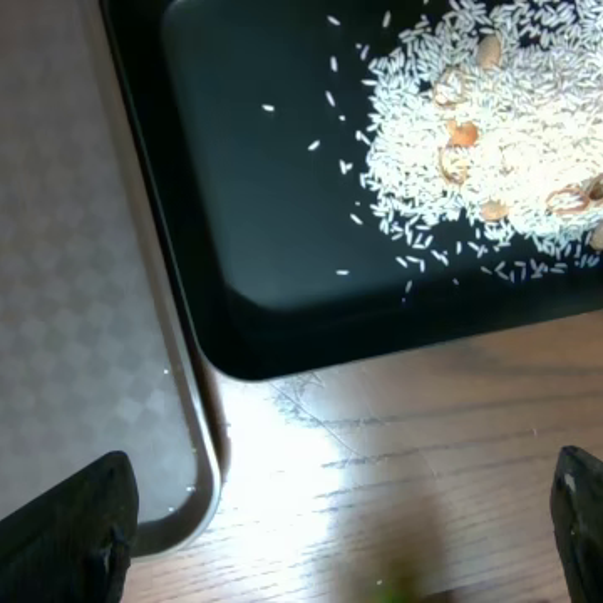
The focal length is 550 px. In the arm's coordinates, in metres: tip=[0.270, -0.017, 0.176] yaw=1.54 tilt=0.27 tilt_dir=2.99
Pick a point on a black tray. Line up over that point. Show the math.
Black tray: pixel (255, 198)
Where the gripper would land: (323, 306)
Offset right in the image ≈ -0.034 m
Offset up in the image ≈ 0.055 m
Image right, in the arm's axes = (cos(yaw), sin(yaw)) = (cos(1.54), sin(1.54)) = (0.031, 1.000)
Image up, in the arm's axes = (-sin(yaw), cos(yaw)) = (-1.000, 0.031)
Move = offset right × image right + offset up × image up = -0.034 × (0.031, 1.000) + 0.055 × (-1.000, 0.031) = (-0.056, -0.032) m
New position = tip + move = (0.270, -0.017) + (-0.056, -0.032) = (0.214, -0.049) m
Length of the move = √((-0.056)² + (-0.032)²) = 0.064 m
Already lined up (within 0.02 m)? 0.064 ≥ 0.02, so no
